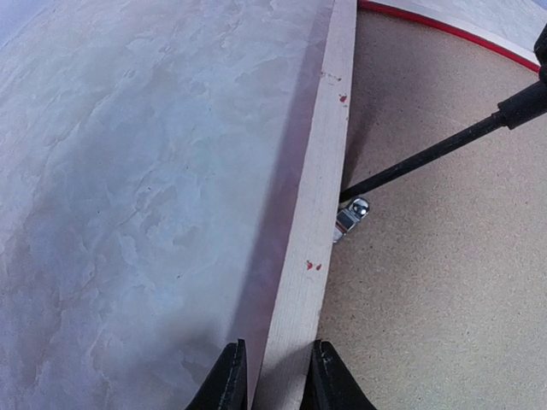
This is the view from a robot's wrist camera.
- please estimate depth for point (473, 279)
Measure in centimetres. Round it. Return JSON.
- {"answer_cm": 10}
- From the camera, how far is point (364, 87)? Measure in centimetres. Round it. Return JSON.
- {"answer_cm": 14}
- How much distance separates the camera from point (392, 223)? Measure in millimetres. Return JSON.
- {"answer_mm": 115}
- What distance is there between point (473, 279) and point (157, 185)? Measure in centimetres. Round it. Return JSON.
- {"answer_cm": 15}
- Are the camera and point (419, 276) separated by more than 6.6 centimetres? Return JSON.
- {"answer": true}
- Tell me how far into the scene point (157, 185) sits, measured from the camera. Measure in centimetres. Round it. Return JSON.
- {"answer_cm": 13}
